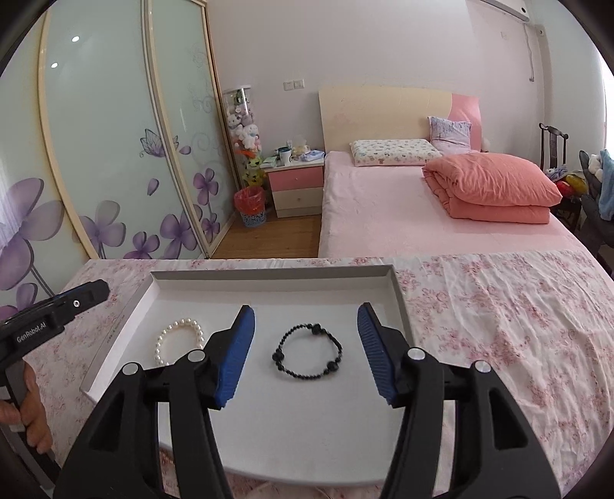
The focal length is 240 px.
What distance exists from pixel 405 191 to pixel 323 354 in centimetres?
115.9

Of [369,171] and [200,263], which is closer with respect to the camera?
[200,263]

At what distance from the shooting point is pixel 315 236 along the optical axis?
67.26 inches

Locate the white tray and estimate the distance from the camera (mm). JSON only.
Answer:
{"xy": [399, 303], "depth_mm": 210}

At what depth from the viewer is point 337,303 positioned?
24.8cm

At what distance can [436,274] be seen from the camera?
0.868ft

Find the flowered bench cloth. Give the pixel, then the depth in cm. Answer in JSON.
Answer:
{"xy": [499, 326], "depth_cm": 17.9}

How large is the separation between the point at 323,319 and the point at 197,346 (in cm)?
13.6

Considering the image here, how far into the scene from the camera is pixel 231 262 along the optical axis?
33.8 cm

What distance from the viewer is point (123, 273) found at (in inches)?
14.14

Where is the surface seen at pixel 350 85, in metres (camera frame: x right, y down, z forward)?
(0.373, -1.367, 1.609)

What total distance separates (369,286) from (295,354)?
0.11 m

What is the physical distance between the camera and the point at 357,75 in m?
1.55

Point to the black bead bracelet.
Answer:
(307, 353)

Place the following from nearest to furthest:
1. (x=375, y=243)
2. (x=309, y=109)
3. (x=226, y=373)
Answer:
(x=226, y=373), (x=375, y=243), (x=309, y=109)

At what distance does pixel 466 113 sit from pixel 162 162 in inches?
94.68

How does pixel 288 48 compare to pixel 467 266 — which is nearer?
pixel 467 266

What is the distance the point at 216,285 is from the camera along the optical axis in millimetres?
282

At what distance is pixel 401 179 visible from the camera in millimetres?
1282

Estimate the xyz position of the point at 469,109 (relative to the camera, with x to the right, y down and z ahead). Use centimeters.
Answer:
(145.8, -124.1, 145.6)
